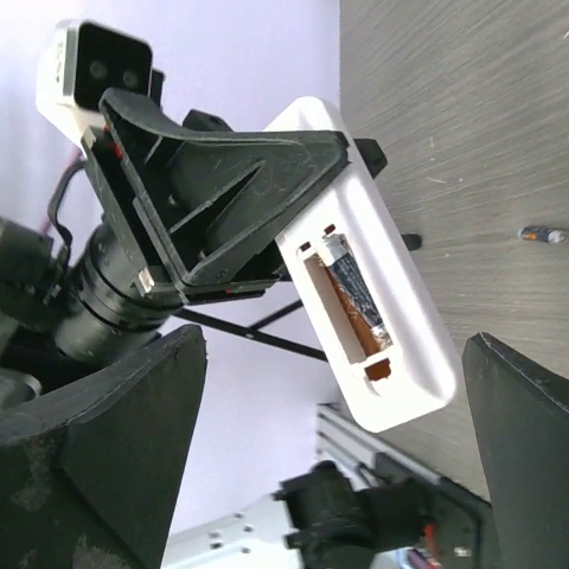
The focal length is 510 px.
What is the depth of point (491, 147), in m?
0.439
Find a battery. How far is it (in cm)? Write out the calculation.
Position in the image: (542, 234)
Edge pixels: (519, 231), (568, 237)
Size in the image = sqrt((568 - 519)^2 + (237 - 231)^2) = 49 px
Physical size ≈ 3.8 cm
Distance from the camera = focal length * physical size / size in the image = 510 * 3.8 / 49 = 39.6 cm
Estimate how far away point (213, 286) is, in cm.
21.3
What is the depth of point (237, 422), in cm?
77.6
